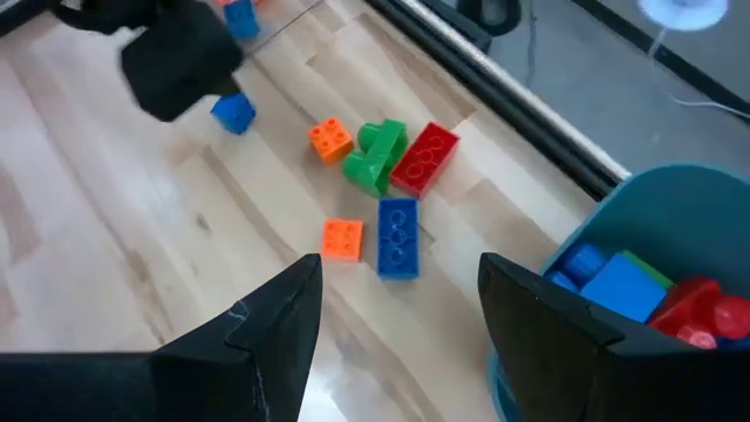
Operator: The red block located at <428, 154>, left or right of the fingertips, and how much in cm?
Robot: right by 3.6 centimeters
Operator: Along the approach direction, how far must the gripper still advance to reach the red block located at <428, 154> in cm?
Robot: 23.0 centimeters
